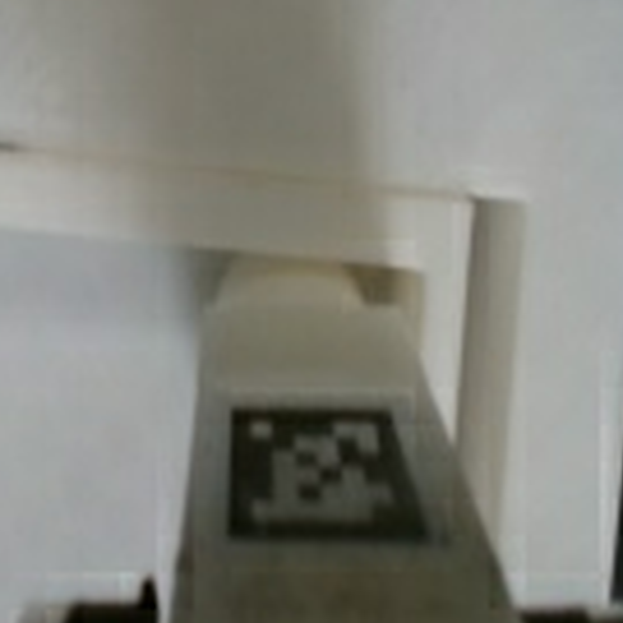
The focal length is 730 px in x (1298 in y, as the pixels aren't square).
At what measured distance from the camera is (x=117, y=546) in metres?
0.144

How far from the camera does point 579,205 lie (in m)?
0.117

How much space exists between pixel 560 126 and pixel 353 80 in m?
0.033

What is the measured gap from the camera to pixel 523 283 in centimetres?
11.8

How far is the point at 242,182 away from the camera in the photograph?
0.111 meters

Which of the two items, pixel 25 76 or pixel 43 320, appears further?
pixel 43 320

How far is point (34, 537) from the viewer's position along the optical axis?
142mm

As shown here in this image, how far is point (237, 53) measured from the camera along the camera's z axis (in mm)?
107

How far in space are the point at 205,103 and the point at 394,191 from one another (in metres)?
0.030

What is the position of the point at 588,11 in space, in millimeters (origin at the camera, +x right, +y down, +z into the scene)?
(42, -26, 113)

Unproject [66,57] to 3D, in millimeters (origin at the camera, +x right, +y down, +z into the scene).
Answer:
(-36, -21, 105)

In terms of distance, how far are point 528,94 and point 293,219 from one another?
0.124 ft

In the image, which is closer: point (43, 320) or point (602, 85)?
point (602, 85)

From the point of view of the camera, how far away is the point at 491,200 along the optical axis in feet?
0.380

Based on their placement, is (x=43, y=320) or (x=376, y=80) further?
(x=43, y=320)

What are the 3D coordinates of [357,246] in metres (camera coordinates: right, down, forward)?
(0.007, -0.006, 0.115)

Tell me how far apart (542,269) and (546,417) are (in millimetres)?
14

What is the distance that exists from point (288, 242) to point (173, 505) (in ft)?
0.156

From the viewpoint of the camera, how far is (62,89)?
105mm

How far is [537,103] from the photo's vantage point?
0.114 m

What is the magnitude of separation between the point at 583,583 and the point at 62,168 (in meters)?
0.093
